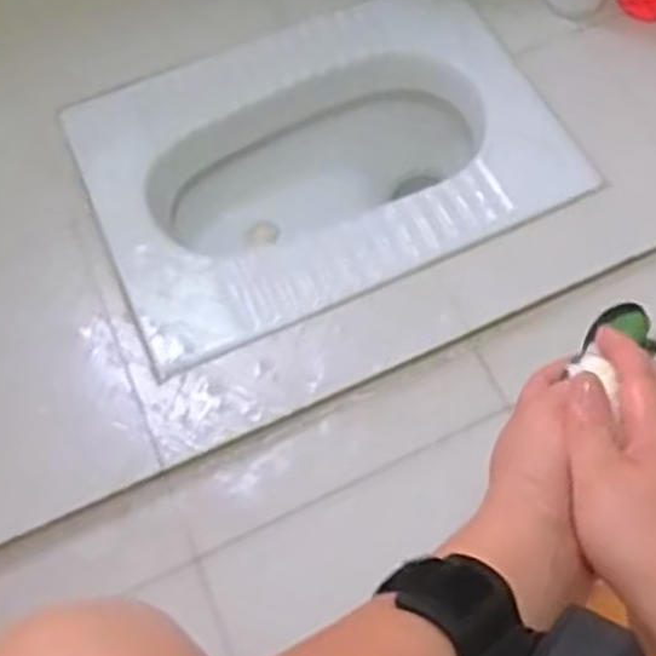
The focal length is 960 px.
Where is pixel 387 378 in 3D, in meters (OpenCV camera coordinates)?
(0.058, 0.046, 0.906)

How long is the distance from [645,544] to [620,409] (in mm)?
78

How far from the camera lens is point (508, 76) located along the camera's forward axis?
40.92 inches

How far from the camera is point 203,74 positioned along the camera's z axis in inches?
43.50

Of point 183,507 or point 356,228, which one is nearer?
point 183,507

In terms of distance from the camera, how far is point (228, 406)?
0.91 m

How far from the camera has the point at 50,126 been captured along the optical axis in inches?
41.42

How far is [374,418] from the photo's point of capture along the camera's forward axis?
2.919 ft

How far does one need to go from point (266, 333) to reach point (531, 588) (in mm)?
570

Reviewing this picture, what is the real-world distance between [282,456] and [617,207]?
1.368ft

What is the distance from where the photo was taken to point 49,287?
102.9 cm

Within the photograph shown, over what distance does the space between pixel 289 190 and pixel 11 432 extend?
0.39 metres

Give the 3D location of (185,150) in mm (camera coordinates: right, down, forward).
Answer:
(-155, -199, 1104)

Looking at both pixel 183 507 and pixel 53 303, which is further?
pixel 53 303

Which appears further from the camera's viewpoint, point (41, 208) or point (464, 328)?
point (41, 208)

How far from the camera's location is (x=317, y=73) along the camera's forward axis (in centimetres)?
111.7

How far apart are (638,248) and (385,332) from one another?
272 millimetres

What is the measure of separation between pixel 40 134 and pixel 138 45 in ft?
0.48

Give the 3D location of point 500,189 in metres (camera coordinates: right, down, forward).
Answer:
(0.180, -0.145, 0.986)

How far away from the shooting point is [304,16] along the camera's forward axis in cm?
115.5

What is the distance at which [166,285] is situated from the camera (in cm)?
96.5
